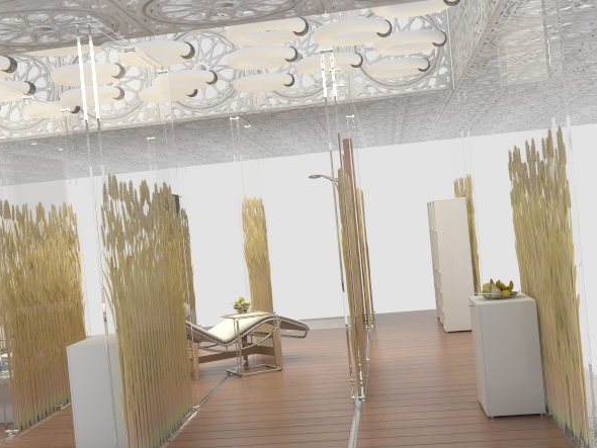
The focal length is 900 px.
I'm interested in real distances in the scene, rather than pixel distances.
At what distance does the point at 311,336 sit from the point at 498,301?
16.9ft

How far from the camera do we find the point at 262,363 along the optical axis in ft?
29.2

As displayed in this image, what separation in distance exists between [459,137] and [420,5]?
278 cm

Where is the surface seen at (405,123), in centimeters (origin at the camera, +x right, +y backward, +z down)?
(170, -1451, -160)

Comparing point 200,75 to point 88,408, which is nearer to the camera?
point 88,408

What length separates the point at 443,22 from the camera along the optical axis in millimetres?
11067

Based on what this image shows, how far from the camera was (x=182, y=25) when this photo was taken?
6247 mm

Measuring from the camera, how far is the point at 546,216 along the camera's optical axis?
5100mm

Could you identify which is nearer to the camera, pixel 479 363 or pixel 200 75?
pixel 479 363

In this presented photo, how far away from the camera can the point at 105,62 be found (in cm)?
520

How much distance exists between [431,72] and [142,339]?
6.73 metres

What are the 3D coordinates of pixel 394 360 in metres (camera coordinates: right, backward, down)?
(0.89, -8.38, 1.27)

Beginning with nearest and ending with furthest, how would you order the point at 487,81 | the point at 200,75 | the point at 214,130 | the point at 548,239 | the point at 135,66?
the point at 548,239 → the point at 135,66 → the point at 200,75 → the point at 487,81 → the point at 214,130

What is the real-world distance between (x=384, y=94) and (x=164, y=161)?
5282mm

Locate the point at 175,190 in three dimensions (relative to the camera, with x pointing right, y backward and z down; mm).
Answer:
(-917, -6655, -249)

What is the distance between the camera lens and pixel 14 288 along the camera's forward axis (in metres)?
6.58

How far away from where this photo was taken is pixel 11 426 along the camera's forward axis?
646cm

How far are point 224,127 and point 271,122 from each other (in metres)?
0.67

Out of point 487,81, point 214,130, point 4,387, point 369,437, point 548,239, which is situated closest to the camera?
point 548,239

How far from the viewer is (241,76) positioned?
11.3 m

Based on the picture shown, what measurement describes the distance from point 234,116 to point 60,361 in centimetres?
497

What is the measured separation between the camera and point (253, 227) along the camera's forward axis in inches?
409

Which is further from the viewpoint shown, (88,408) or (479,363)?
(479,363)
